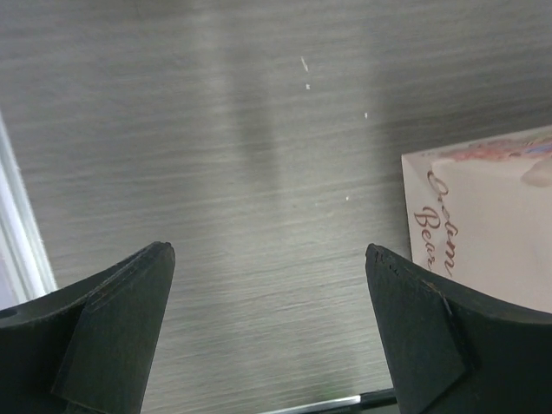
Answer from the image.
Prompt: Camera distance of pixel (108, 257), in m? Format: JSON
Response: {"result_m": 0.300}

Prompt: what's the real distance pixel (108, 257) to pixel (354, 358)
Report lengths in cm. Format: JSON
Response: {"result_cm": 25.9}

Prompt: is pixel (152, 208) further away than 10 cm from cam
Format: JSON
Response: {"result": true}

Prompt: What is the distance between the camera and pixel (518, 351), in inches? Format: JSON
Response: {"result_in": 2.3}

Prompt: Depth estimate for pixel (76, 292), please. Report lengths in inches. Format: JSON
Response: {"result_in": 3.5}

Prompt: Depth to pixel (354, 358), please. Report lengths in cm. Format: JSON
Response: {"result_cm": 34.8}

